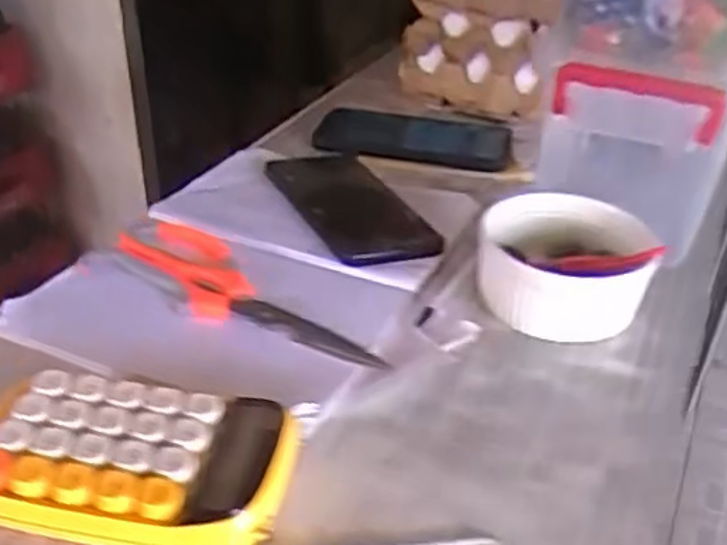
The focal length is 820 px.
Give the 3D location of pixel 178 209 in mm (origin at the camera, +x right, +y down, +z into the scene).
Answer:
(-126, -42, 559)

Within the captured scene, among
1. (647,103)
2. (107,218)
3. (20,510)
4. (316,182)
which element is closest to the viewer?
(20,510)

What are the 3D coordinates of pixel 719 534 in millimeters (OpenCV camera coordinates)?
(744, 547, 1670)

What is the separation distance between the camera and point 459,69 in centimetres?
74.5

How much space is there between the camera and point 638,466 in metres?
0.405

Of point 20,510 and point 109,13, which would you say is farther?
point 109,13

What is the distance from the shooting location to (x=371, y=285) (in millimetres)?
513

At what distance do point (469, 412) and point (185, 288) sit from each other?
18.3 centimetres

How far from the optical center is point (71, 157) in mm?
1819

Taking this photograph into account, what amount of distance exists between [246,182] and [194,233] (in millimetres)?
89

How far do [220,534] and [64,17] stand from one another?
4.256 ft

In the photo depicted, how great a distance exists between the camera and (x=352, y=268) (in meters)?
0.528

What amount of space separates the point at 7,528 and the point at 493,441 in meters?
0.230

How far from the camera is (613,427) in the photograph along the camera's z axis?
42.8 cm

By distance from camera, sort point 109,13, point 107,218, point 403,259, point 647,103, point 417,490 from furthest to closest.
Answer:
point 107,218
point 109,13
point 403,259
point 647,103
point 417,490

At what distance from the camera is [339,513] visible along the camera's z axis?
0.365m

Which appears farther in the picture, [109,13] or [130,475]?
[109,13]

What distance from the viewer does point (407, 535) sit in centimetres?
35.6

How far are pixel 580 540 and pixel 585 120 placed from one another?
26.7 centimetres

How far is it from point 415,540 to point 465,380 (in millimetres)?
112

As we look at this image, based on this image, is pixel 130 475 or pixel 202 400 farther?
pixel 202 400

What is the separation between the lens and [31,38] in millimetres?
1585

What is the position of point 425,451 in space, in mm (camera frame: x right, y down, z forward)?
(31, 89, 400)
